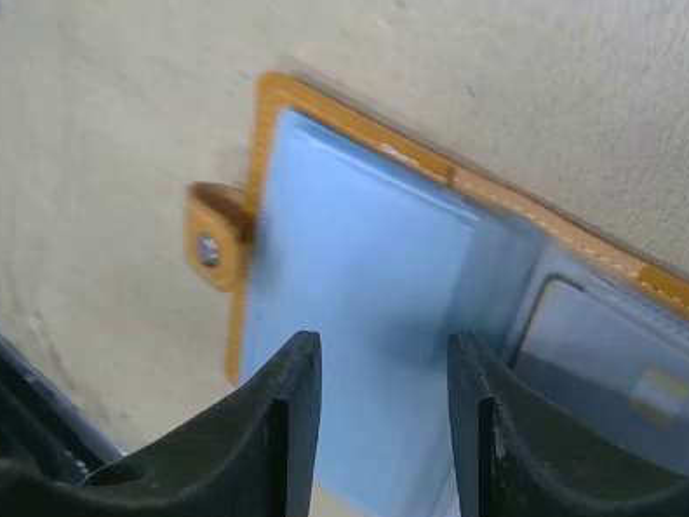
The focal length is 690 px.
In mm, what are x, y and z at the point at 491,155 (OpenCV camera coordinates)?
(31, -21, 141)

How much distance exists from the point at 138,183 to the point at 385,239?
0.118m

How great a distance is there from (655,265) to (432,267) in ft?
0.145

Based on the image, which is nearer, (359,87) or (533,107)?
(533,107)

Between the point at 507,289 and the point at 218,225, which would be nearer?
the point at 507,289

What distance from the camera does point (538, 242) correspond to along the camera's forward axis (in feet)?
0.447

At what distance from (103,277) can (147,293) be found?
30mm

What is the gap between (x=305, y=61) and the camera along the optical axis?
168mm

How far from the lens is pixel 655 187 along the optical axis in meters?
0.120

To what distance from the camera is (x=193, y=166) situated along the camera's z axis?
0.211 metres

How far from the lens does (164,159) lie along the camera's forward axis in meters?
0.220

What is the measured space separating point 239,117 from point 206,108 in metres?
0.015

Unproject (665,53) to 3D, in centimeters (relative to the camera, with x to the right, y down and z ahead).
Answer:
(5.4, -3.5, 11.2)

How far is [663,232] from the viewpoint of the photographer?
0.121m

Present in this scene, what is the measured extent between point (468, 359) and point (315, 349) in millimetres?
30

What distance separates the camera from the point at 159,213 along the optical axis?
23.2 cm

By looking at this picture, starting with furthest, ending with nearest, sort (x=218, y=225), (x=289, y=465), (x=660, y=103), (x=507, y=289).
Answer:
(x=218, y=225)
(x=507, y=289)
(x=660, y=103)
(x=289, y=465)

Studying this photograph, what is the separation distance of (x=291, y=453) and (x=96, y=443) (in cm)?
26.8

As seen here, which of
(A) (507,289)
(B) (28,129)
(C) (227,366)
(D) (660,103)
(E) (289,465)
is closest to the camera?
(E) (289,465)

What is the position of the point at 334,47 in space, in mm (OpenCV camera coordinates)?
(-2, -49, 160)

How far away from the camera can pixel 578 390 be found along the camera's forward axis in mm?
133

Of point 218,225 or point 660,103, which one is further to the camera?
point 218,225

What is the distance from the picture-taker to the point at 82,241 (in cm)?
27.4
